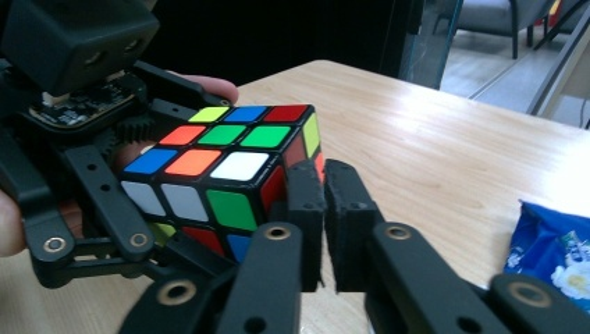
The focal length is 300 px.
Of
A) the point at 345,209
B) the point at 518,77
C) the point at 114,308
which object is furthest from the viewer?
the point at 518,77

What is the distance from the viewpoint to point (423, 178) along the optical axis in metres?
0.324

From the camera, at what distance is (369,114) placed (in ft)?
1.467

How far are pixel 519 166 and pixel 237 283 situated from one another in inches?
15.35

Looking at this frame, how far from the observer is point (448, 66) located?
100.50 inches

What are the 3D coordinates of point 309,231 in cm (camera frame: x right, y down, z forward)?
(0.4, 1.6, 7.6)

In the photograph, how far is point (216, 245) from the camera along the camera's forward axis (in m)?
0.112

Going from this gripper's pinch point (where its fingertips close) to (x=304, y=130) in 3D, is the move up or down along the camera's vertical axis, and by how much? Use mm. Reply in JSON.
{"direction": "up", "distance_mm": 20}

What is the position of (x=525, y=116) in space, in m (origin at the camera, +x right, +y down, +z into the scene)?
(0.337, -0.074, 0.438)

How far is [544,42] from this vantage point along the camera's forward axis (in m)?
2.894

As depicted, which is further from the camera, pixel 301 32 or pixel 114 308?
pixel 301 32

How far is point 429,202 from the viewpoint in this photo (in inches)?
11.61

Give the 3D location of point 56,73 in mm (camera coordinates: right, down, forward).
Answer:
(-74, -29, 94)

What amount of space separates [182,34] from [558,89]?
1.554 m

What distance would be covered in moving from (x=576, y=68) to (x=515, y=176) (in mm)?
1338

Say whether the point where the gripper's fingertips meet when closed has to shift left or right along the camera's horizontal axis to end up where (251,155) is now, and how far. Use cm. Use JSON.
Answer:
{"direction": "left", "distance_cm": 2.4}

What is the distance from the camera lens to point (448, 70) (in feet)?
8.102

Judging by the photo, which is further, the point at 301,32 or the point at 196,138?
the point at 301,32

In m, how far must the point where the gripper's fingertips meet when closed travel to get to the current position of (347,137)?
0.295

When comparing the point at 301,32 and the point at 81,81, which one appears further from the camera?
the point at 301,32

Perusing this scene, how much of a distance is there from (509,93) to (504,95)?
0.050m

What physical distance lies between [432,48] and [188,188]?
6.392 feet

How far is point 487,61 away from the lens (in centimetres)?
262.9

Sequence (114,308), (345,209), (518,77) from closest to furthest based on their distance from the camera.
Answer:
1. (345,209)
2. (114,308)
3. (518,77)

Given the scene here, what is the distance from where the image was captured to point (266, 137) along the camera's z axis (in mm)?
114

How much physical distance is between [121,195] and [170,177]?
0.066ft

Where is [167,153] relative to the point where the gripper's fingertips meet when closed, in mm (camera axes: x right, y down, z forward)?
(-58, -12, 5)
